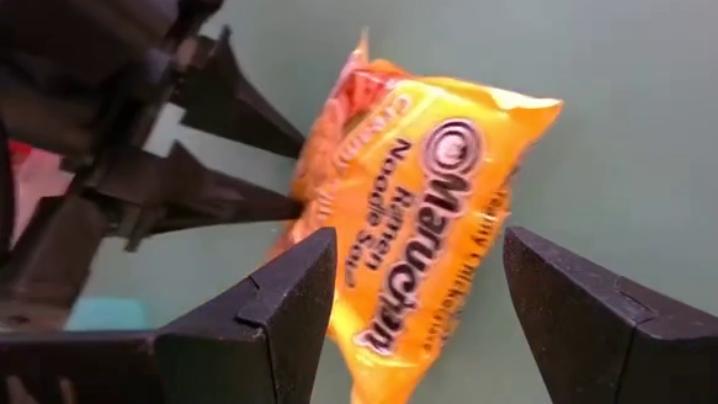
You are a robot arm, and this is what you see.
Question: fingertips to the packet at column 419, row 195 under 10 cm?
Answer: yes

